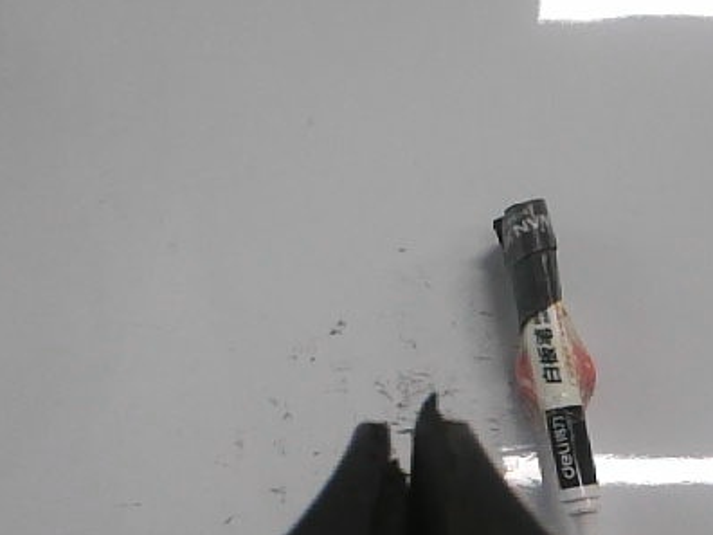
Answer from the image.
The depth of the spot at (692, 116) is 0.361 m.
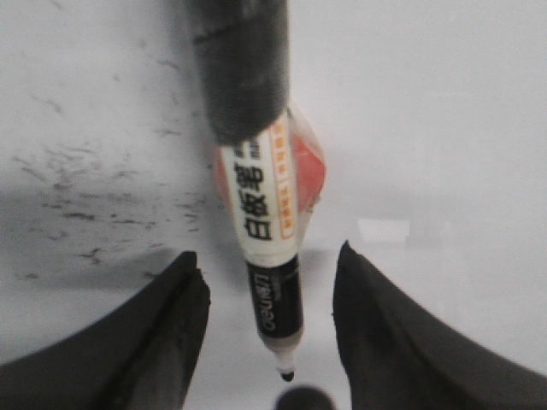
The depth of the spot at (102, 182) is 0.120 m.
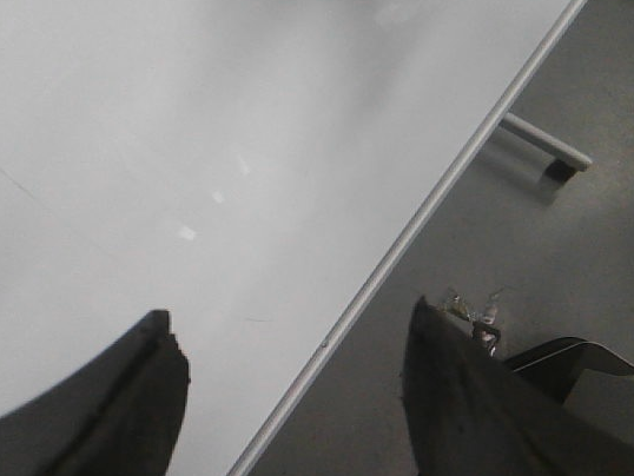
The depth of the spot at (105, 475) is 0.080 m.
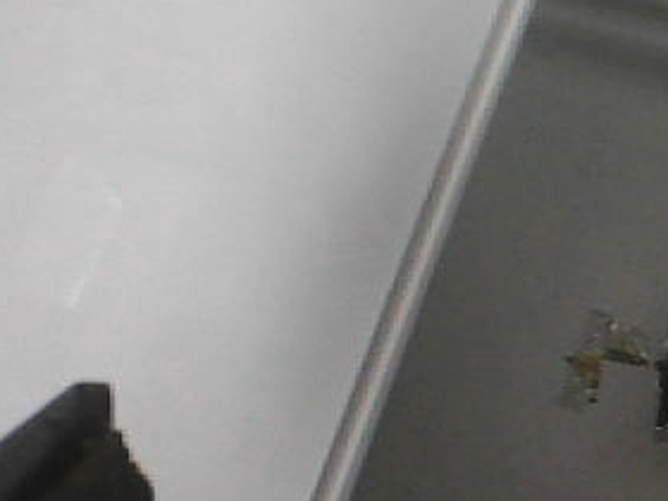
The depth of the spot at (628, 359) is 1.105 m.
